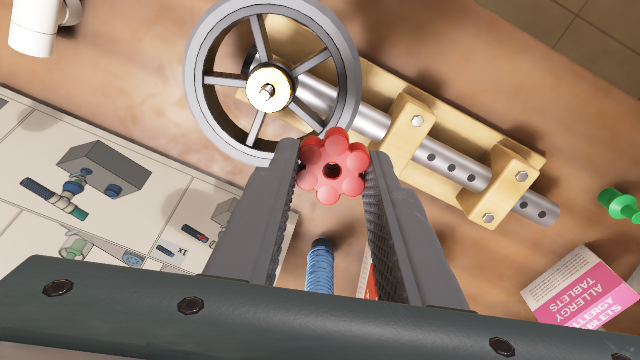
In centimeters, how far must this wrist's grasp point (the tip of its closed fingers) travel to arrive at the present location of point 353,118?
7.4

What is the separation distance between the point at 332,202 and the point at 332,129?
0.124ft

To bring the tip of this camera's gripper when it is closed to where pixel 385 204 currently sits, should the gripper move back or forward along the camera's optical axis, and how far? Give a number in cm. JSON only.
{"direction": "back", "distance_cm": 6.2}

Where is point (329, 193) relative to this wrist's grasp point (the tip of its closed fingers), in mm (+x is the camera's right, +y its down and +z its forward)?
(-1, 15, -10)

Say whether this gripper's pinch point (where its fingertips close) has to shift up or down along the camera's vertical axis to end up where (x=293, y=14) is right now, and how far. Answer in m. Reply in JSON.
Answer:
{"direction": "up", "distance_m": 0.095}

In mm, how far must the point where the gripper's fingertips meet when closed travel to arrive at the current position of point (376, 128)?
113

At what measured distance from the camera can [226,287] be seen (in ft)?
0.25

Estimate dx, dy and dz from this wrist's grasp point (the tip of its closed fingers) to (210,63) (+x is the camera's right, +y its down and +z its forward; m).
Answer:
(-0.083, -0.073, 0.060)

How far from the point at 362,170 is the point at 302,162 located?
0.099 ft

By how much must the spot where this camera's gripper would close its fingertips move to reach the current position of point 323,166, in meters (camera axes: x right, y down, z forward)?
(-0.004, 0.001, -0.016)

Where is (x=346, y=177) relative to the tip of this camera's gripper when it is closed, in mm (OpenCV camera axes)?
(7, 7, -14)

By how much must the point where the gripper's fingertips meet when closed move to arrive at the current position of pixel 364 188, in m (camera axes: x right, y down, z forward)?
(0.016, 0.013, -0.013)

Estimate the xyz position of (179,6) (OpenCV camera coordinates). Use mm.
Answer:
(-117, -144, 319)

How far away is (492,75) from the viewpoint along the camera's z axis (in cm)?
33.4

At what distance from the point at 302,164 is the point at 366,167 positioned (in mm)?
33

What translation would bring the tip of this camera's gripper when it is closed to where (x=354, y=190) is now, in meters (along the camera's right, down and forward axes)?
(0.011, 0.014, -0.011)

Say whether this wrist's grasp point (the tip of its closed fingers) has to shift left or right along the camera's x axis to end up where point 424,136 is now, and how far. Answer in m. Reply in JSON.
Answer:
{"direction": "right", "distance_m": 0.076}

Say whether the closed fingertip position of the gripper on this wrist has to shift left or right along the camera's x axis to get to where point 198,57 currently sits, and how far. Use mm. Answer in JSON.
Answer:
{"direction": "left", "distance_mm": 86}

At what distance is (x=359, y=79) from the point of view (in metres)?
0.26

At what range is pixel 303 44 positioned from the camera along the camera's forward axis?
317mm
